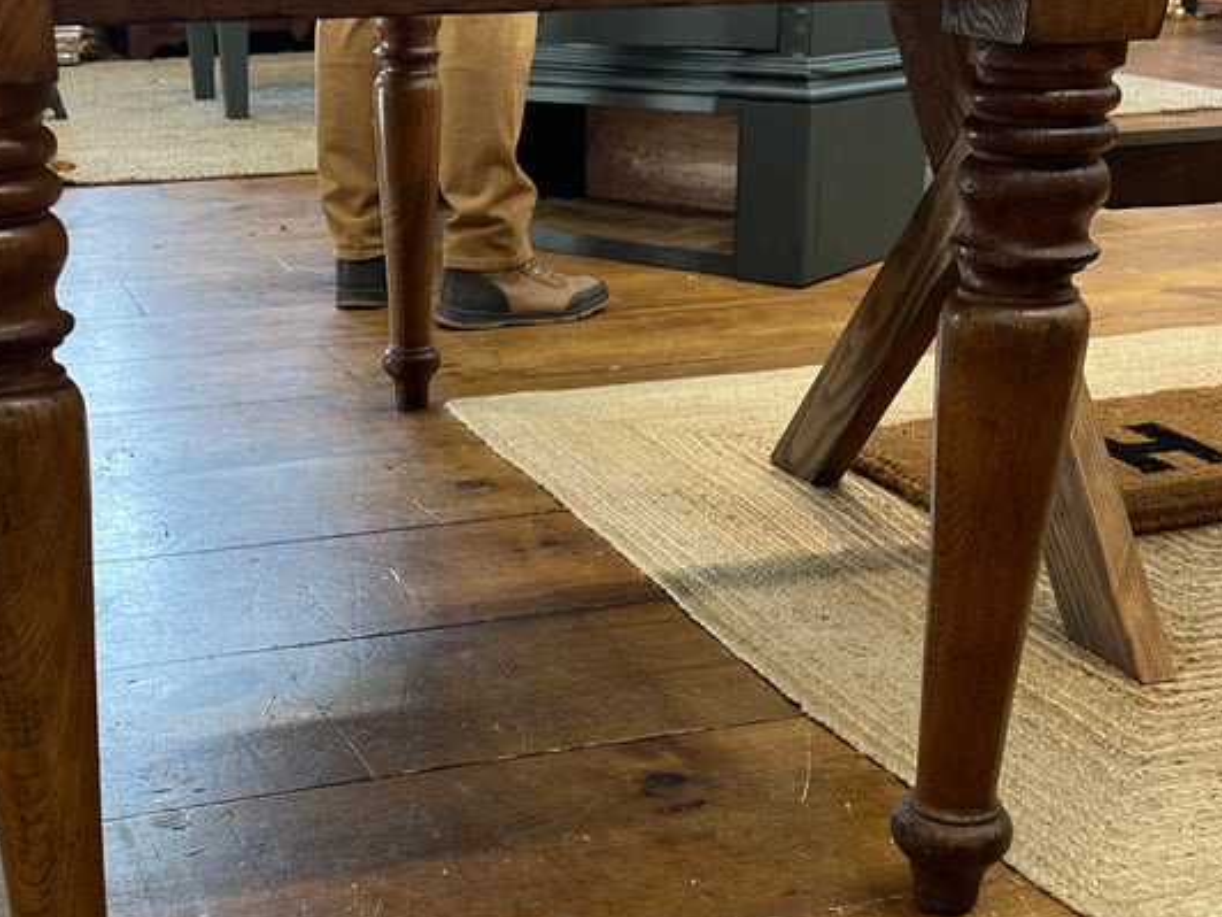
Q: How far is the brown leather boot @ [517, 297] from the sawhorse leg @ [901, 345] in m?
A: I'd say 1.11m.
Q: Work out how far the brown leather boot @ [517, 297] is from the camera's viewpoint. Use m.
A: Somewhere near 3.18m.
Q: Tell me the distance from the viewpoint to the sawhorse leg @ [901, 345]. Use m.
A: The depth is 2.13m.
